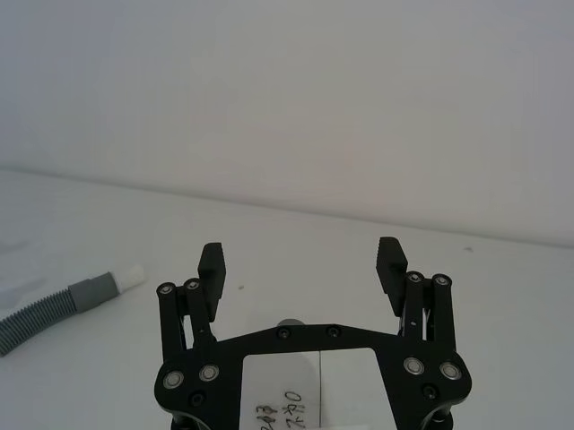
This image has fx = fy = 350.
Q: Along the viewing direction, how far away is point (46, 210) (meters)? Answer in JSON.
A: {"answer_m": 0.483}
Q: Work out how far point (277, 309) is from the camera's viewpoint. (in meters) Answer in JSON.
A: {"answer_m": 0.358}
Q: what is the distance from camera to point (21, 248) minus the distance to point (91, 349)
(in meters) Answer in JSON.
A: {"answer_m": 0.112}
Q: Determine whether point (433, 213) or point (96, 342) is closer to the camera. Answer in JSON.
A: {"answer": "point (96, 342)"}
